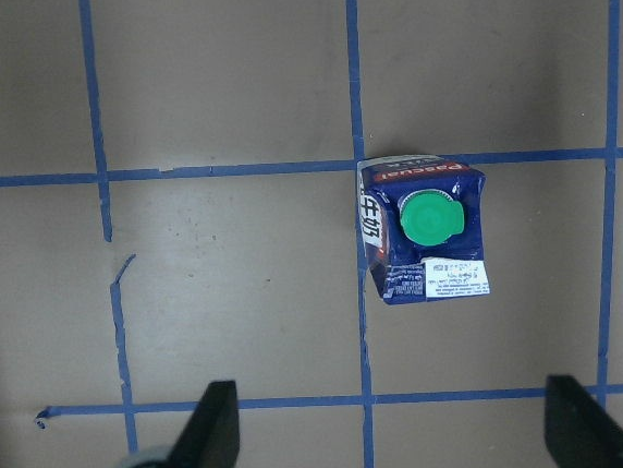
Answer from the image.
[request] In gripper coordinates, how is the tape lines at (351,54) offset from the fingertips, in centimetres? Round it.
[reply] 1 cm left; 16 cm up; 33 cm forward
